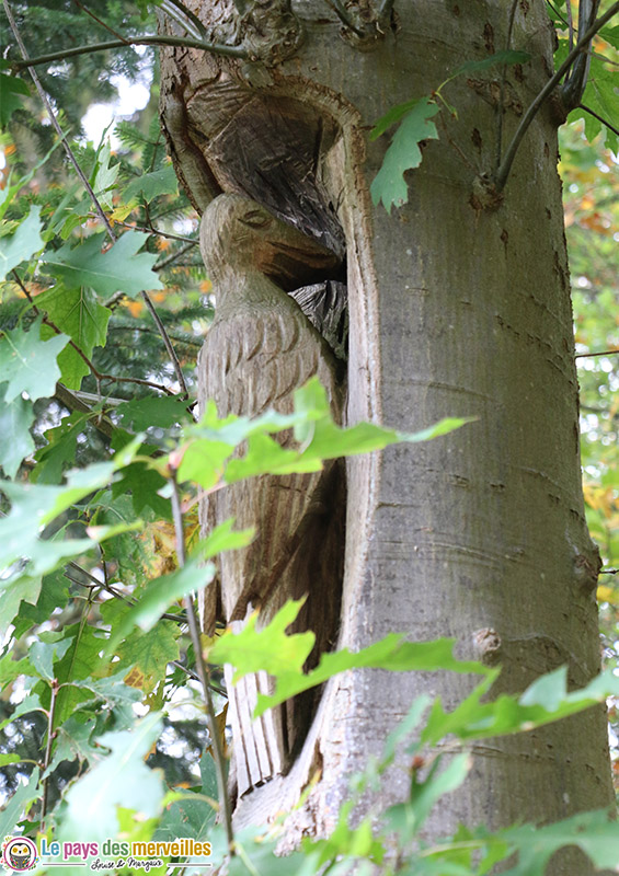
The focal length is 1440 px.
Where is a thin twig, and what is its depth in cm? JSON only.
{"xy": [203, 673], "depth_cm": 95.3}
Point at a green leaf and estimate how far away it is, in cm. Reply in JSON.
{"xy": [331, 664], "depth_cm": 94.4}
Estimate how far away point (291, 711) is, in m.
1.223
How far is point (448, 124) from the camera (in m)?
1.329
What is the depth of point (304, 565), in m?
1.275
